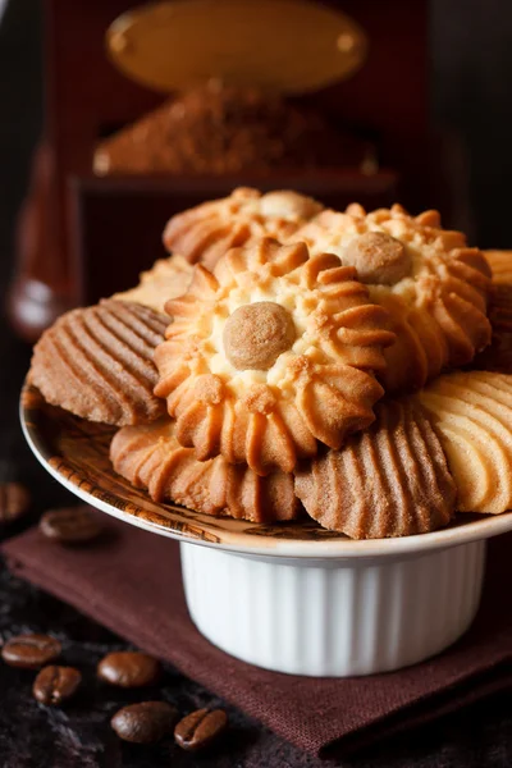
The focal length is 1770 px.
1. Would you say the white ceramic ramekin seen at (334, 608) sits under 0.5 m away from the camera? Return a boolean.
True
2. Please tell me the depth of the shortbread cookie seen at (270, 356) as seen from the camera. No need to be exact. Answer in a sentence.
The range from the camera to the shortbread cookie seen at (270, 356) is 34 cm.
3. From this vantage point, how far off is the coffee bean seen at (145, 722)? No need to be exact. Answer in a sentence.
The z-distance from the camera to the coffee bean seen at (145, 722) is 36 cm.
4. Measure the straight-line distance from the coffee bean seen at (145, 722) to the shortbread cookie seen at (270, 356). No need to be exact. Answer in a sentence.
From the coffee bean seen at (145, 722) to the shortbread cookie seen at (270, 356) it is 8 cm.
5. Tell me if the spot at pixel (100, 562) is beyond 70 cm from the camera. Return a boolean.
False
